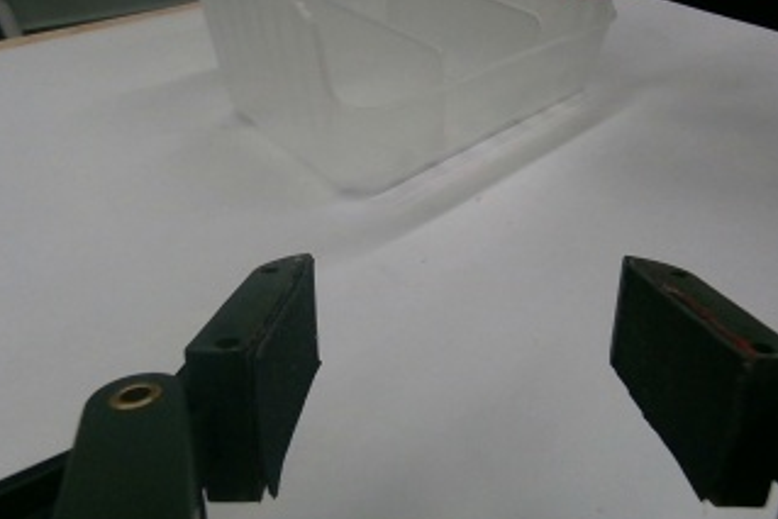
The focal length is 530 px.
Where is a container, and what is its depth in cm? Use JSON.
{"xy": [384, 62], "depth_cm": 27.6}
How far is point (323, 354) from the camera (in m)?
0.196
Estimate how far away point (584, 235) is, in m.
0.254
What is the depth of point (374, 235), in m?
0.245
